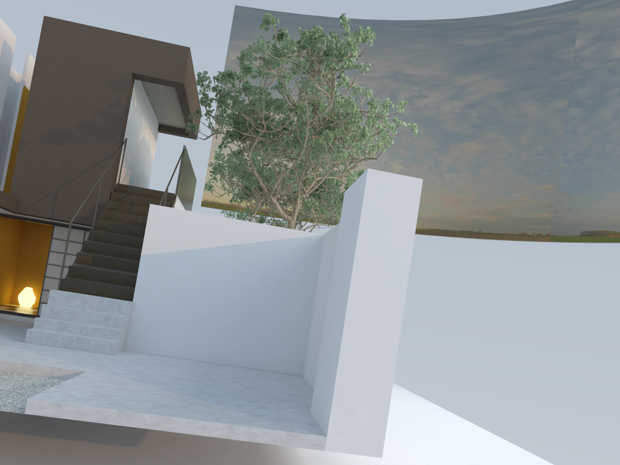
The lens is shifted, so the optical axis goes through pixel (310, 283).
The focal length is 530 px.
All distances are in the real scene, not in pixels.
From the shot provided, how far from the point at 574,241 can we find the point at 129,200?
14.6m

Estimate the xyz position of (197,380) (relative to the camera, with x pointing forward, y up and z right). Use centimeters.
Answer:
(622, -113, -131)

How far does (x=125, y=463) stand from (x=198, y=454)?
90 centimetres

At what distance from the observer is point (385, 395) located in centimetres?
443

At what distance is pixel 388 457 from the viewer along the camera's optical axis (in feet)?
23.4

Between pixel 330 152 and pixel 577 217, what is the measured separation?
1217cm

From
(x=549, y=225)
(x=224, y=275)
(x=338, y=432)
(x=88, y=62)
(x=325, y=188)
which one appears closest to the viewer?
(x=338, y=432)

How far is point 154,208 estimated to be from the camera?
26.8ft

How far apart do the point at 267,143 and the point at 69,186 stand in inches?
150

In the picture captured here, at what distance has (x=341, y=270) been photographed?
489 cm

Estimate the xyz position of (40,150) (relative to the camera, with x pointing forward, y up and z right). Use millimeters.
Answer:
(9988, 2477, -5028)

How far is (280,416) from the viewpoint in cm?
489

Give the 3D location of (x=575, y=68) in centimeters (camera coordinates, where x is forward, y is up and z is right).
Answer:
(1889, 757, 938)

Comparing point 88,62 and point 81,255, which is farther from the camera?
point 88,62

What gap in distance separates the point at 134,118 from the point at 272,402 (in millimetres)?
7907

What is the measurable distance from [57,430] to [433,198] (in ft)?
57.8

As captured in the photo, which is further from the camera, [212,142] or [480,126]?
[212,142]

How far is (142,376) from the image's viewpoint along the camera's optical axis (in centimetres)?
586

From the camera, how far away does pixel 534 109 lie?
19597 millimetres

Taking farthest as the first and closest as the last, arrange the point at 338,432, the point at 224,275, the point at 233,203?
the point at 233,203
the point at 224,275
the point at 338,432

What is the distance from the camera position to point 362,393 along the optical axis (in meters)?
4.41

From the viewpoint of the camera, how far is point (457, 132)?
20965 millimetres

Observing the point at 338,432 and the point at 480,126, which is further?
the point at 480,126
